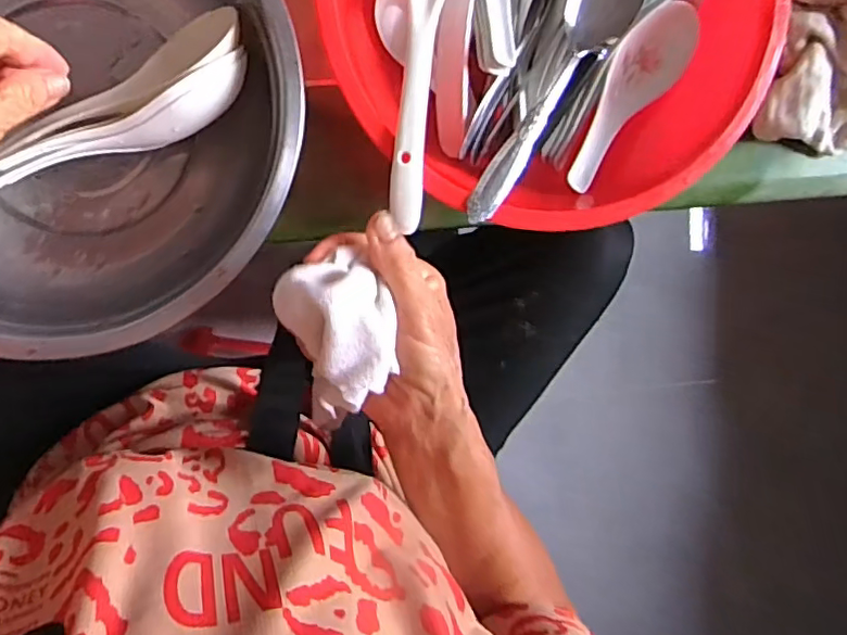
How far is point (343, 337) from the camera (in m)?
0.290
